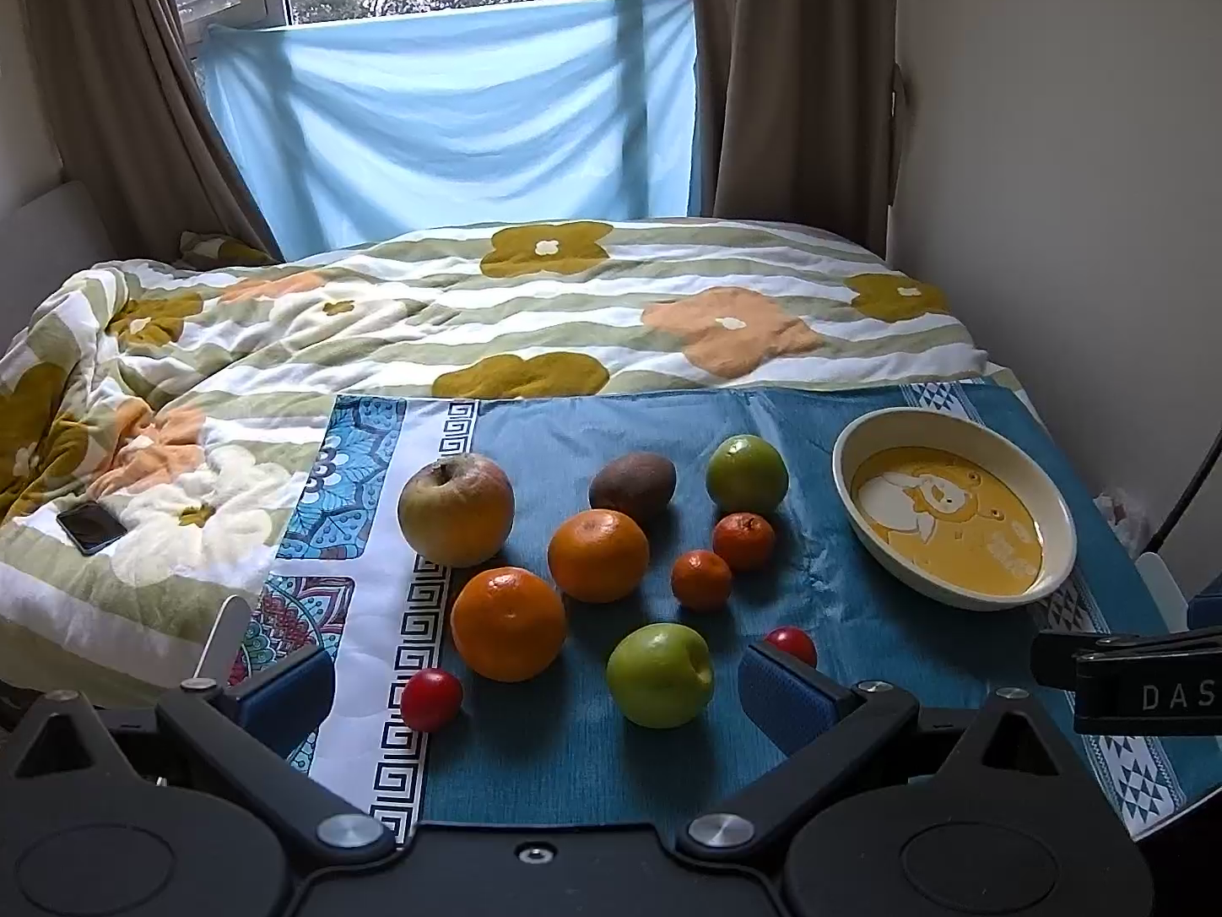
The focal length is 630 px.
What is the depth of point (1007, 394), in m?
0.502
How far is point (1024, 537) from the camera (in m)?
0.371
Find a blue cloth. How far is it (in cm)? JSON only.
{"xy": [843, 598], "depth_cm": 35.9}
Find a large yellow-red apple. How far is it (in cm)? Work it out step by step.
Position in the image: (456, 509)
Edge pixels: (400, 526), (514, 498)
Span in pixels = √((514 − 400)² + (526 − 498)²) = 117 px
Physical span ≈ 7.2 cm
Depth = focal length × physical span ÷ span in pixels = 630 × 7.2 ÷ 117 = 38.8 cm
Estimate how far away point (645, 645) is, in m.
0.301
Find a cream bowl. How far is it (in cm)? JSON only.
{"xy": [953, 505], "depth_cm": 40.4}
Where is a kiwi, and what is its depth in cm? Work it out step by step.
Position in the image: (632, 486)
Edge pixels: (601, 469), (669, 502)
Span in pixels = √((669 − 601)² + (502 − 469)²) = 76 px
Physical span ≈ 5.1 cm
Depth = focal length × physical span ÷ span in pixels = 630 × 5.1 ÷ 76 = 42.3 cm
